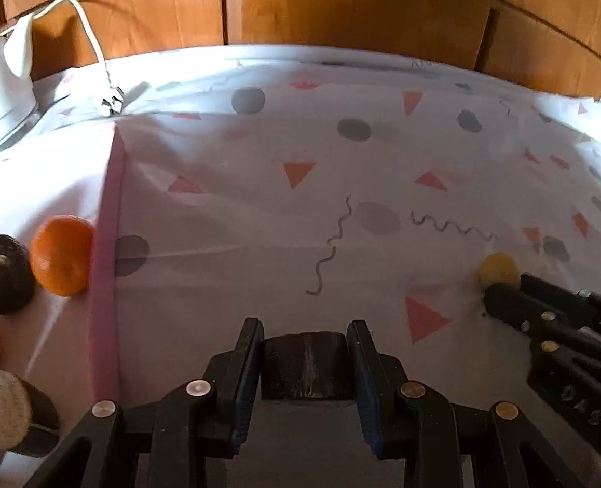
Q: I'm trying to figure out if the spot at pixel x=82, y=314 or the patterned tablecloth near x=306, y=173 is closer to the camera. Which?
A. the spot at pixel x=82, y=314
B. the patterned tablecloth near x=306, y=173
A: A.
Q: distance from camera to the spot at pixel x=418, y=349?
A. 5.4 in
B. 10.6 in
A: A.
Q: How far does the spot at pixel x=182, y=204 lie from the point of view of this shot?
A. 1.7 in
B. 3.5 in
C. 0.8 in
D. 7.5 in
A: D.
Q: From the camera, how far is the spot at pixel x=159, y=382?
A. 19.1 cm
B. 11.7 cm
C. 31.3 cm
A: B.
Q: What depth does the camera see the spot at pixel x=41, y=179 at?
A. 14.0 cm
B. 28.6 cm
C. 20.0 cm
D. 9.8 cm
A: C.
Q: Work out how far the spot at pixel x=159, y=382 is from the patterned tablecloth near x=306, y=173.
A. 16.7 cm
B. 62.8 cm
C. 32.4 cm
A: A.
